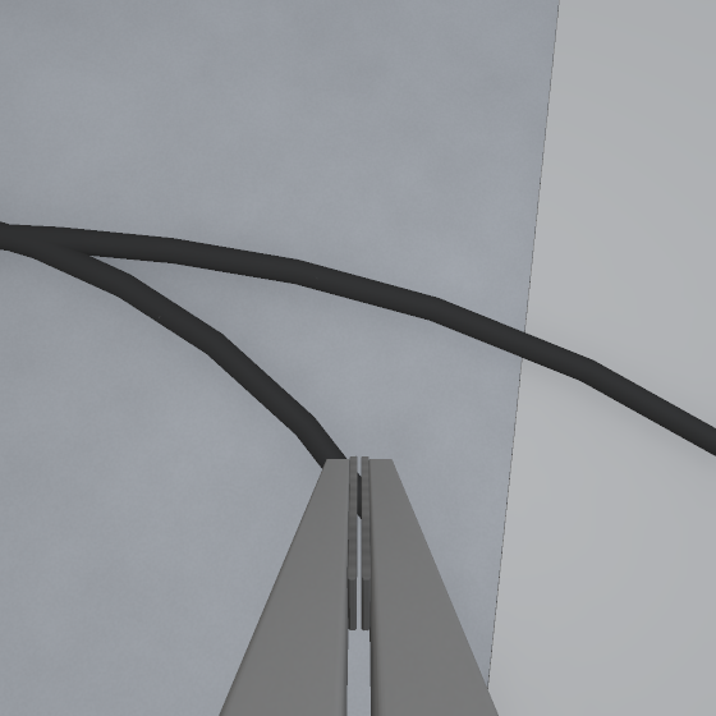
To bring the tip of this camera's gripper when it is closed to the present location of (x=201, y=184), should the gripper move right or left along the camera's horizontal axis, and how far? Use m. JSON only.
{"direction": "left", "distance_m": 0.045}

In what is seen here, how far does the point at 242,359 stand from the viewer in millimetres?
132

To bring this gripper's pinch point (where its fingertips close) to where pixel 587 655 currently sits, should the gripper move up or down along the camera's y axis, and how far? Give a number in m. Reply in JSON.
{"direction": "down", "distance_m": 0.052}

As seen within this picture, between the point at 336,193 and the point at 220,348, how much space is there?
0.057 metres

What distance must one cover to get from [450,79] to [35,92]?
0.400 ft

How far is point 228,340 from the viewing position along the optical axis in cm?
13.4

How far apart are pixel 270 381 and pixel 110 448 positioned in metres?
0.046

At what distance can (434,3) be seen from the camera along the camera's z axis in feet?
0.518

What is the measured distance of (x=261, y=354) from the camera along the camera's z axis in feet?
0.457

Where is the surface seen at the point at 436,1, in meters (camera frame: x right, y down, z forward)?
(0.025, -0.112, 0.158)

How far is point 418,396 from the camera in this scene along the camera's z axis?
14.1 centimetres

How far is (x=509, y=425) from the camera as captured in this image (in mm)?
142

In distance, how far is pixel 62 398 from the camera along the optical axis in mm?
134

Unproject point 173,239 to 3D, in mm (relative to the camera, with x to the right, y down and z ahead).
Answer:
(-50, -32, 135)

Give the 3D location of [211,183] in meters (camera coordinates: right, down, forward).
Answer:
(-0.042, -0.050, 0.144)

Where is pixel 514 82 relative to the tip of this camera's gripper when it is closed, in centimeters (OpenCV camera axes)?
(4.9, -11.4, 4.4)

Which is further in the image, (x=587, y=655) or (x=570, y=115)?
(x=570, y=115)

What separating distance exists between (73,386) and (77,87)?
8.7 centimetres

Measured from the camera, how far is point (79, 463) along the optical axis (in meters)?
0.132

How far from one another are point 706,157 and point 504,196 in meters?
0.067

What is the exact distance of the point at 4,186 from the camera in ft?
0.458

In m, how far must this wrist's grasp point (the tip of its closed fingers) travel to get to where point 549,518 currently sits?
0.061

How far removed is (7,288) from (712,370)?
20.2cm
